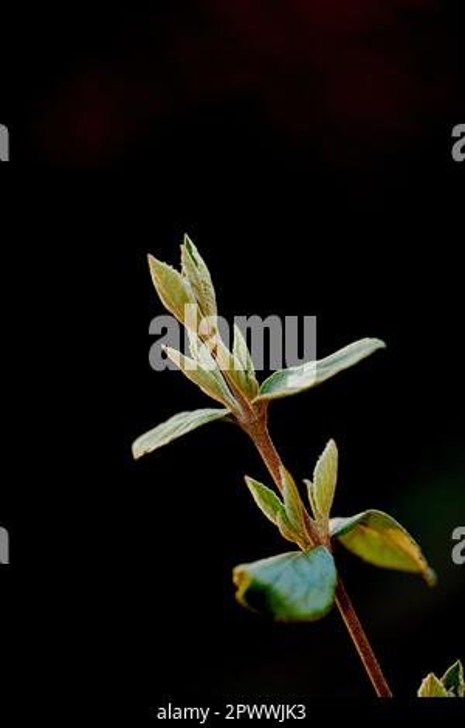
- What's the distance between the green leaf seen at (316, 370) and the branching stem seen at (343, 598)? Reply in plain English.
- roughly 0.058 m
- Next, the distance between the surface at (245, 414) and the surface at (251, 415). Reply in plain English.
- Approximately 0.002 m.
- Is the green leaf seen at (316, 370) more than 0.5 m from where the picture was taken?
- no
- distance camera the branching stem seen at (343, 598)
Reply in plain English.
- Its depth is about 0.333 m.
- distance from camera to the surface at (245, 414)? Reply in plain English.
- About 0.348 m from the camera.
